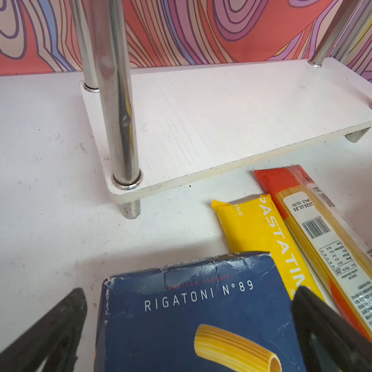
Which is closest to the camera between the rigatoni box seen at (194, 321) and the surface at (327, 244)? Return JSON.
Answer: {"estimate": "rigatoni box seen at (194, 321)"}
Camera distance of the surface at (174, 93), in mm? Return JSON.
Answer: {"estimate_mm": 308}
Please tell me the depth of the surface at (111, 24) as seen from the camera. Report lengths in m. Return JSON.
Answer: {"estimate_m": 0.108}
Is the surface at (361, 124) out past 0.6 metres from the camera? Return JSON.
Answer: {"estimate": false}
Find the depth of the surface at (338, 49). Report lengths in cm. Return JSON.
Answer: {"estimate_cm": 70.9}
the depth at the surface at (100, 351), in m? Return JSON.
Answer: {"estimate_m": 0.134}
